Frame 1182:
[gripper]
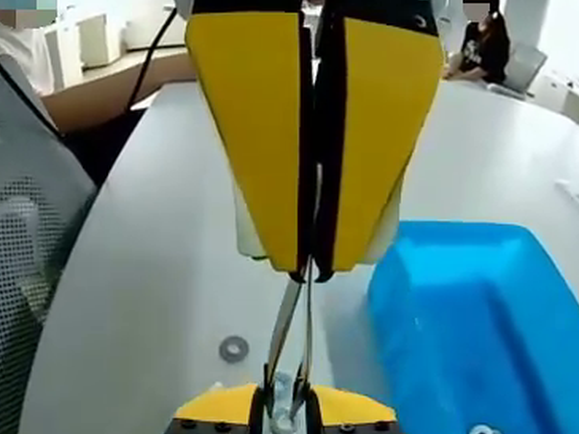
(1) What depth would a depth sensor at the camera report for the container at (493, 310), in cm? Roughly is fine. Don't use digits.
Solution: nineteen centimetres
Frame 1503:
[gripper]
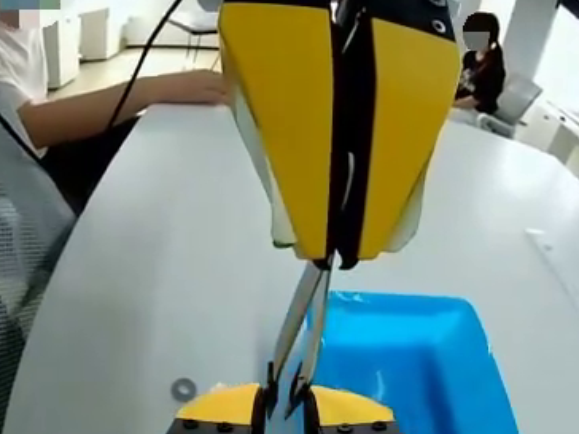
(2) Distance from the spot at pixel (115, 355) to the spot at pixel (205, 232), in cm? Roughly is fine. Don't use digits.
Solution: fourteen centimetres
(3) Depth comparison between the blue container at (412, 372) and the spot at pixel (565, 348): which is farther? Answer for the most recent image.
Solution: the spot at pixel (565, 348)
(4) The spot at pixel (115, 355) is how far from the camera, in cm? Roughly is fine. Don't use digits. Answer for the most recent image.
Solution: nineteen centimetres
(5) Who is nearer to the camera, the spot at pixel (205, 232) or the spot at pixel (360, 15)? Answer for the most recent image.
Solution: the spot at pixel (360, 15)
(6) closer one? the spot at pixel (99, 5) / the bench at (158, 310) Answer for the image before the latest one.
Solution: the bench at (158, 310)
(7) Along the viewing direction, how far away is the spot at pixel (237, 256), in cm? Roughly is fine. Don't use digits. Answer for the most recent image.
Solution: twenty-eight centimetres
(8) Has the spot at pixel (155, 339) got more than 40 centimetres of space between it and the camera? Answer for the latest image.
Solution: no
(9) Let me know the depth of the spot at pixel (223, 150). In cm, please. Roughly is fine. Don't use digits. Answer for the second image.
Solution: forty-two centimetres
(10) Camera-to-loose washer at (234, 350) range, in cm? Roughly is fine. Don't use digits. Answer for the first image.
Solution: seventeen centimetres
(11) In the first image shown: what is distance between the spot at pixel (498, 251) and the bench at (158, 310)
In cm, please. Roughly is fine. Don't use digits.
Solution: twenty-two centimetres
